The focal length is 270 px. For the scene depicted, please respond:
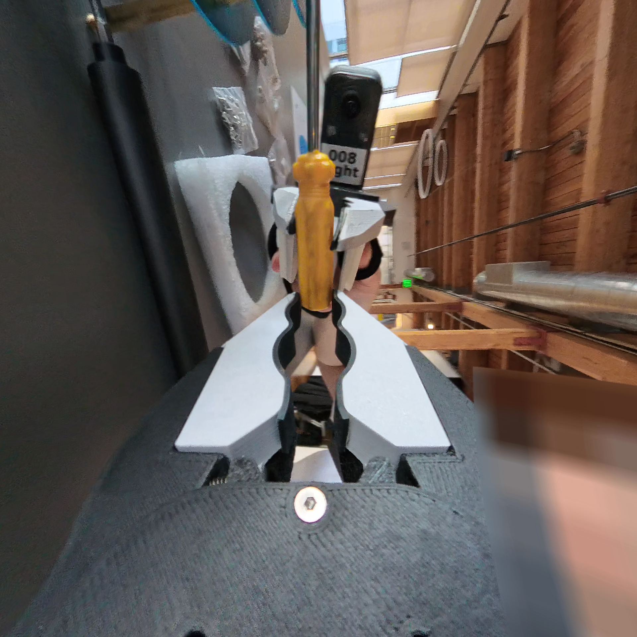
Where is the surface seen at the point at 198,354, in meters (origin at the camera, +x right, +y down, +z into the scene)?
(-0.057, 0.017, 0.128)

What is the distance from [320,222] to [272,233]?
0.300ft

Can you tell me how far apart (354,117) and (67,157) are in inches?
7.77

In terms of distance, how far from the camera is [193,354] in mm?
126

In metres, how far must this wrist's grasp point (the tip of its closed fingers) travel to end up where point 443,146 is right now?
4.897

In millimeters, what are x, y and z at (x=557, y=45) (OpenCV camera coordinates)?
(2710, -3086, 3026)

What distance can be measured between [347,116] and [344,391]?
22.5 cm

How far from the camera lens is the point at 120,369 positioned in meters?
0.102

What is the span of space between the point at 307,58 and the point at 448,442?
0.136m

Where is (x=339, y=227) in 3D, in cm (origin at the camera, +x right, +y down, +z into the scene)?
(1.0, -4.4, 13.0)

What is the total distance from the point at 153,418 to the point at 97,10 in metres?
0.132

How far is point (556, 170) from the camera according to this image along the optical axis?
309.6 centimetres

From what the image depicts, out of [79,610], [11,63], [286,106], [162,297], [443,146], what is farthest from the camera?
[443,146]

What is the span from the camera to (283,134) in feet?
1.024

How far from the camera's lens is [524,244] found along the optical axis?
347.6 centimetres

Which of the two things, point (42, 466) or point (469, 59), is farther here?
point (469, 59)

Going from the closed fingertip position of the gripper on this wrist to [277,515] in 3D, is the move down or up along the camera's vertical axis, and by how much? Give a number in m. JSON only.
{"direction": "down", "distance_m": 0.050}

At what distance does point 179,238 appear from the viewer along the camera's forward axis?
115 millimetres

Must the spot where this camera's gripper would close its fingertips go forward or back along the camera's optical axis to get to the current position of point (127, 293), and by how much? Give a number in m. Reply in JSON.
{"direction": "back", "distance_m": 0.047}

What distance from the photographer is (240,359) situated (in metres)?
0.089

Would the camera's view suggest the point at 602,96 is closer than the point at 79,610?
No

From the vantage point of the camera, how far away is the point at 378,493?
2.03 inches

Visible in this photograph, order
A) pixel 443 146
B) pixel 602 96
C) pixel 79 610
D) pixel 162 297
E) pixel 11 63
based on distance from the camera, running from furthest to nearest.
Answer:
pixel 443 146 → pixel 602 96 → pixel 162 297 → pixel 11 63 → pixel 79 610

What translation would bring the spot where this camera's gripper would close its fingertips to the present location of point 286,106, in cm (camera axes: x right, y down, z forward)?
(-3.9, -24.8, 17.8)

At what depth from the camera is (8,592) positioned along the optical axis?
2.71 inches

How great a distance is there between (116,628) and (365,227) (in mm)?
148
